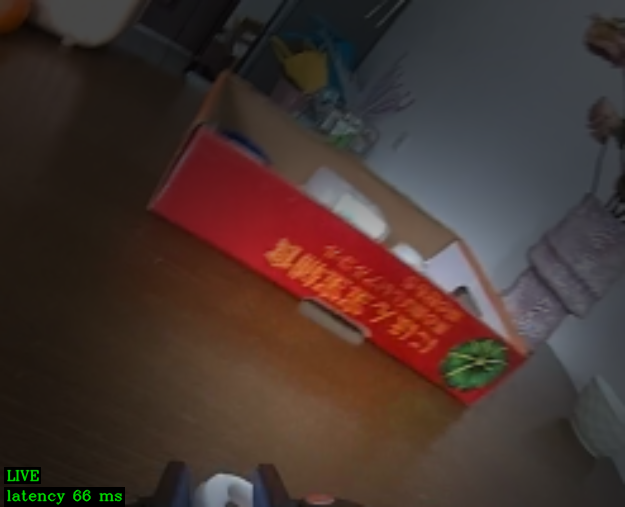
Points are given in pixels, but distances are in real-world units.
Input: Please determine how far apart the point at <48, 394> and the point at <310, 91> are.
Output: 251.6 centimeters
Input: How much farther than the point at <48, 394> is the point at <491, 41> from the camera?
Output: 166.9 centimeters
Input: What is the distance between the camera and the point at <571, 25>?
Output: 145.3 centimeters
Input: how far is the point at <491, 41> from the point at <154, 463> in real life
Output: 202.8 centimeters
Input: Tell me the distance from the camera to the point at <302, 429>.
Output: 28.0 centimeters
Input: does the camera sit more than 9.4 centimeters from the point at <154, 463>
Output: Yes
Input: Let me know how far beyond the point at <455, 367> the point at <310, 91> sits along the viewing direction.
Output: 213.0 centimeters
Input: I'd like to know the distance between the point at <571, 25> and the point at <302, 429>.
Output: 165.3 centimeters
